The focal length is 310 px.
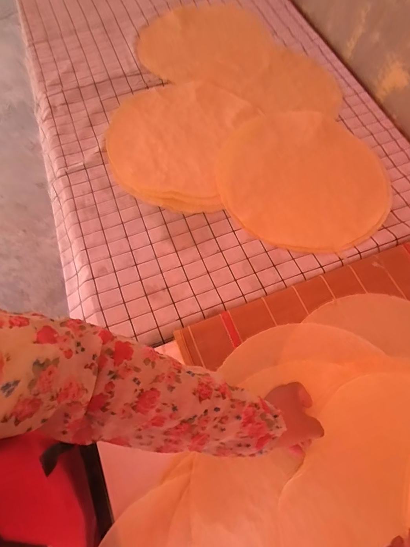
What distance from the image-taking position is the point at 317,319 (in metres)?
0.531

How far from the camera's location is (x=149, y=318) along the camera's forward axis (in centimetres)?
56.0

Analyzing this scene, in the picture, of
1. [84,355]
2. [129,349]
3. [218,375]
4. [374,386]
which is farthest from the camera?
[374,386]

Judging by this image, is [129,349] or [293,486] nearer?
[129,349]

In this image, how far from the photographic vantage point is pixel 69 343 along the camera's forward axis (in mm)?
266

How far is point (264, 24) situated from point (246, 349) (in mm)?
961

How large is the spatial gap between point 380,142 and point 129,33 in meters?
0.721

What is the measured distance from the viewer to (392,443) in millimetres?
432

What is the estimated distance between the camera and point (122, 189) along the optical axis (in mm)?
680

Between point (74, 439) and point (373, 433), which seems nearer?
point (74, 439)

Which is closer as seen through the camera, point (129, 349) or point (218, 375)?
point (129, 349)

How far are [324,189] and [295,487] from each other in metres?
0.562

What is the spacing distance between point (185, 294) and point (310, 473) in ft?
1.104

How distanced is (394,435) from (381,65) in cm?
84.7

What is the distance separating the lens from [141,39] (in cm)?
86.2

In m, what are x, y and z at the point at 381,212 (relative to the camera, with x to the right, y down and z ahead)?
(0.369, -0.129, 0.644)

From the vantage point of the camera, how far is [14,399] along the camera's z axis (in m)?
0.213

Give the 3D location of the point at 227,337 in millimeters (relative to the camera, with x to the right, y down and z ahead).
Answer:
(39, 108, 522)

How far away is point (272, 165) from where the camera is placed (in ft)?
2.262

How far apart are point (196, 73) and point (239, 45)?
0.233 meters

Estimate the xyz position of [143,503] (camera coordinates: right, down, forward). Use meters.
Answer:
(-0.085, 0.319, 0.426)

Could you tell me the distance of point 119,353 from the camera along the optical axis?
30.0cm

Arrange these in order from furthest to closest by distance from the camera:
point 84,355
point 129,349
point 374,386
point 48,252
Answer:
1. point 48,252
2. point 374,386
3. point 129,349
4. point 84,355
